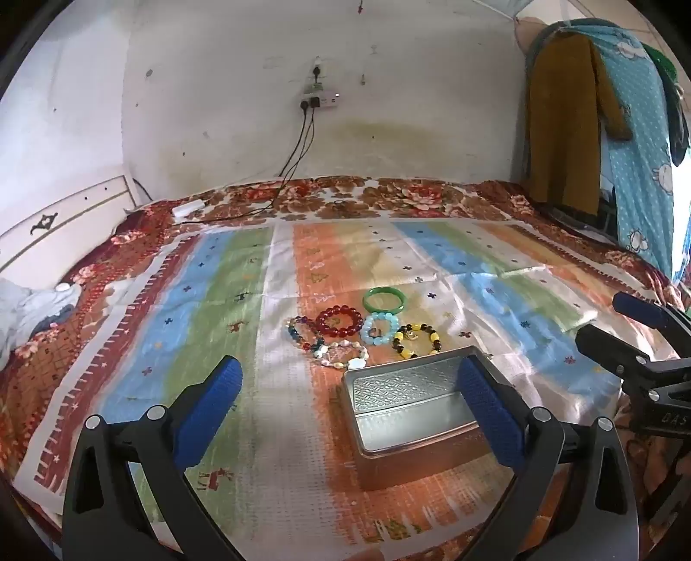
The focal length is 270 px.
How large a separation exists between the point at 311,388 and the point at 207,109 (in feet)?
3.887

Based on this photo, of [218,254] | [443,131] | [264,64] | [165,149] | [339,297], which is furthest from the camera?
[443,131]

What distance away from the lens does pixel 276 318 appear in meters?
0.394

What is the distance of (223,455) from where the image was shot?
19.0 centimetres

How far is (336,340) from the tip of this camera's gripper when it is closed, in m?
0.235

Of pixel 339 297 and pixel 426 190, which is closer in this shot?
pixel 339 297

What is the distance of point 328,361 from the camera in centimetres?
31.6

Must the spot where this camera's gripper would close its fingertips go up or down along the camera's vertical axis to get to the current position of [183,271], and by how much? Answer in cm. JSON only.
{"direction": "up", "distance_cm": 6.6}

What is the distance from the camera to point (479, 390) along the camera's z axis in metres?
0.086

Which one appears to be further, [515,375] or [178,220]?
[178,220]

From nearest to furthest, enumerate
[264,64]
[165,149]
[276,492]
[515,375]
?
1. [276,492]
2. [515,375]
3. [264,64]
4. [165,149]

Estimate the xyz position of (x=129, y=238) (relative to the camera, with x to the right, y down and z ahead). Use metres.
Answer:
(-0.769, -0.164, 0.679)

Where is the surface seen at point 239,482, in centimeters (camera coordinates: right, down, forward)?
(-9.6, 17.2, 16.8)

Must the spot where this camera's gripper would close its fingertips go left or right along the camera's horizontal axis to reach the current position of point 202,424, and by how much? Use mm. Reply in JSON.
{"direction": "left", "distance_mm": 48}

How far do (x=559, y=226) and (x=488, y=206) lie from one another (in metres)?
0.361

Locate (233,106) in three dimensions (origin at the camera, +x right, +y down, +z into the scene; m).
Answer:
(-0.494, -0.759, 0.861)

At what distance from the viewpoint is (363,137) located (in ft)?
3.409

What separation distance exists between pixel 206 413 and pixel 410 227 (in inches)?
31.37

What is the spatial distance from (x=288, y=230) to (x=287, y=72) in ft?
2.459

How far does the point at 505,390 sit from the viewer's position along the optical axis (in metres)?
0.075

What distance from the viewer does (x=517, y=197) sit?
1067mm

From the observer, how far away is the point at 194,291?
0.452 m

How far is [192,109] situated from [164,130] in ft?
0.550

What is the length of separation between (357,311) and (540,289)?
0.414 meters

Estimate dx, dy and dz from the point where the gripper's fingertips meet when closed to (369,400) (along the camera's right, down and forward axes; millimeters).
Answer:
(20, 80, 116)

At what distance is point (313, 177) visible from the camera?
1091mm
